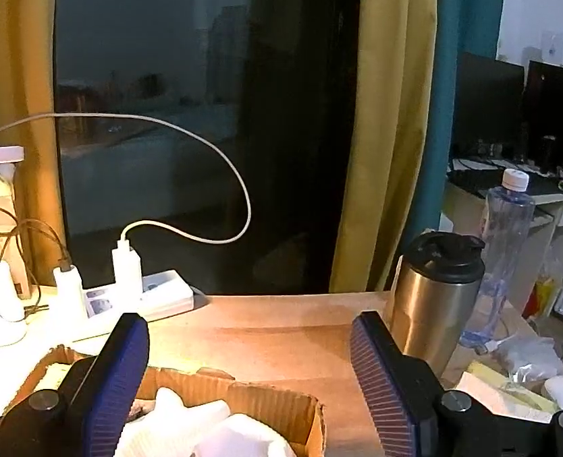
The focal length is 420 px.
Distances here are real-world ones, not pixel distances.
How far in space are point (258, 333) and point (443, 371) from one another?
23.3cm

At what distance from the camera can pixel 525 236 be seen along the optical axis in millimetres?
432

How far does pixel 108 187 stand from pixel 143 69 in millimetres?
284

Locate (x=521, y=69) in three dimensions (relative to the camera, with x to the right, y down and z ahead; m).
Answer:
(0.972, -0.617, 1.373)

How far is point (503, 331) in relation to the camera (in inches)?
20.40

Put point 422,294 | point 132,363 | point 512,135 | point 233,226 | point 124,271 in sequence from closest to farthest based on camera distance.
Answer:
point 132,363, point 422,294, point 124,271, point 233,226, point 512,135

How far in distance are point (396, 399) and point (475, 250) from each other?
34.0 centimetres

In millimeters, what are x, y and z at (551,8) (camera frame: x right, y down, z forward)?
(1296, -1002, 1447)

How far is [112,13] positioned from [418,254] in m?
0.795

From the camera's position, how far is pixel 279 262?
1173mm

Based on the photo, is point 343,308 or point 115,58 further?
point 115,58

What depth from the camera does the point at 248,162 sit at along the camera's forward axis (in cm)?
104.8

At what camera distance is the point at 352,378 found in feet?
1.480

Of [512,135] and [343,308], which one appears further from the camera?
[512,135]

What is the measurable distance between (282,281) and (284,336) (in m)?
0.684

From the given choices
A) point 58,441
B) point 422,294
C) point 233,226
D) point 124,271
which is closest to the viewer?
point 58,441

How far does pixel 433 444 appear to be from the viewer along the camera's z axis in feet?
0.240

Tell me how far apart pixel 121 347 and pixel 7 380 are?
0.407 meters

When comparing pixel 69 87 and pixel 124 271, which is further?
pixel 69 87

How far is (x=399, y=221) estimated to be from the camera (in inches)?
41.05

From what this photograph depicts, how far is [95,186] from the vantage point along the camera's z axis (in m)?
0.829

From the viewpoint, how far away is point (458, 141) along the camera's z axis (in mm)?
1381

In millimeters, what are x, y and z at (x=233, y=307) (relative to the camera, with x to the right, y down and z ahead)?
(-65, 109, 564)
